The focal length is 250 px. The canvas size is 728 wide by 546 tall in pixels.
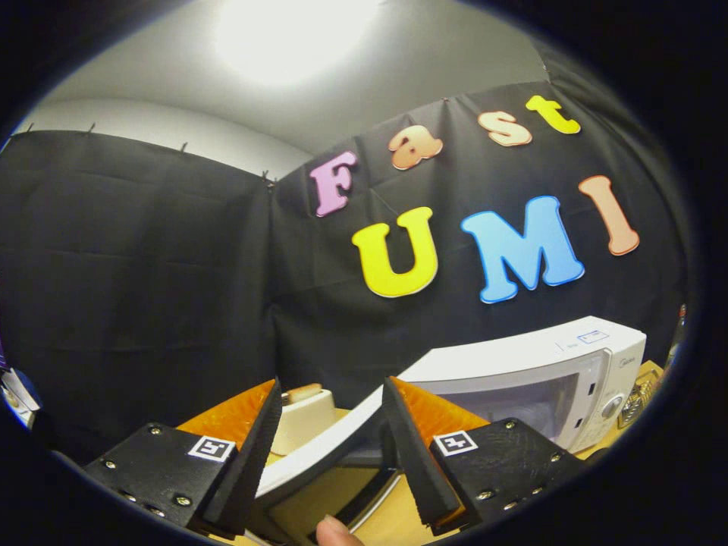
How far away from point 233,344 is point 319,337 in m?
0.337

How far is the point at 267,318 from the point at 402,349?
22.73 inches

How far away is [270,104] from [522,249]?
236.5cm

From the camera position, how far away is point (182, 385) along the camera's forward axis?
1.945ft

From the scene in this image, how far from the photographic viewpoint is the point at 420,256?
0.779m

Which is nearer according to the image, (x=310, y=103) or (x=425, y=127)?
(x=425, y=127)

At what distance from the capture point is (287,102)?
5.523 ft

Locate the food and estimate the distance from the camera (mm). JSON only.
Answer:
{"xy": [303, 394], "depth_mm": 500}

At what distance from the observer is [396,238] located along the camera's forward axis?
838 millimetres

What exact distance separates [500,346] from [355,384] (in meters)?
0.535

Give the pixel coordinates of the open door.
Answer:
(324, 452)

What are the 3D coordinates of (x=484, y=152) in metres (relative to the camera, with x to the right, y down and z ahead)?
(0.447, -0.493, 0.712)

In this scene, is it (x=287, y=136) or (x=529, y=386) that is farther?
(x=287, y=136)

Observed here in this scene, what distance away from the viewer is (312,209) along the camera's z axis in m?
1.075

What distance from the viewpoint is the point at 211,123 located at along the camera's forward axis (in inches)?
58.71

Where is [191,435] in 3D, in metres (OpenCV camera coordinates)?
(-0.061, 0.069, 0.055)

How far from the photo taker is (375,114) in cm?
196.3

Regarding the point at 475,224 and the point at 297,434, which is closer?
the point at 297,434

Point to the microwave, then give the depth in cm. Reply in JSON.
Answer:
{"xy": [525, 371], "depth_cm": 25.8}

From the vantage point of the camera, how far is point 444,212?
30.16 inches
